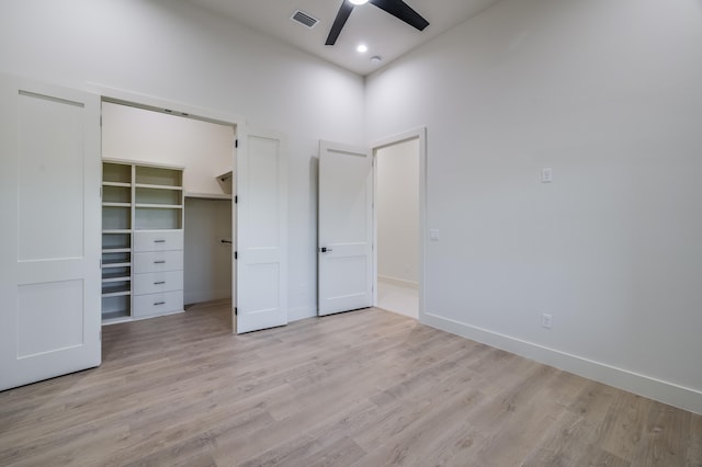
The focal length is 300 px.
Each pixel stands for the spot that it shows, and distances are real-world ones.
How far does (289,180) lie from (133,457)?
10.2ft

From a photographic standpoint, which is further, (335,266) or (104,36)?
(335,266)

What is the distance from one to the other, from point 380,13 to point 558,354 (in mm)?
3916

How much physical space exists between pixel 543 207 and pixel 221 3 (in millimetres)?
3974

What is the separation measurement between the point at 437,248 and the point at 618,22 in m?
2.55

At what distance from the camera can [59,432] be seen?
1.84 metres

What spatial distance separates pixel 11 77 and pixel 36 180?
79 cm

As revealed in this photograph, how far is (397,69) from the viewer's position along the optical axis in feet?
14.0

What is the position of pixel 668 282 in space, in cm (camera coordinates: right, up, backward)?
(233, -36, -221)

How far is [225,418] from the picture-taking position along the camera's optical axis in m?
1.99

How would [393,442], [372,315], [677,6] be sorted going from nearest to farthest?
[393,442] → [677,6] → [372,315]

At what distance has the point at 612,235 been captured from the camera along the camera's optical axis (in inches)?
96.1

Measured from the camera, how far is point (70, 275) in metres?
2.55

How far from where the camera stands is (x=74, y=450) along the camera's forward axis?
1693 millimetres

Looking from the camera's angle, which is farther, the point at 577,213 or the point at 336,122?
the point at 336,122

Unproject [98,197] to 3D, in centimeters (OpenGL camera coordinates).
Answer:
(-225, 32, -268)

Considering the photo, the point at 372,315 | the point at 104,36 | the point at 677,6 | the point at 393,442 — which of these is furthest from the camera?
the point at 372,315

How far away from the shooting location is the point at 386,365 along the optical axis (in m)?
2.74

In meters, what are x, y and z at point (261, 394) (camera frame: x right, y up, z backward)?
(-0.68, -1.21, -2.27)

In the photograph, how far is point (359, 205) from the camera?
4566 millimetres

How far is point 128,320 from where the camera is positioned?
399cm

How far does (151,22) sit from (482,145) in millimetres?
3669
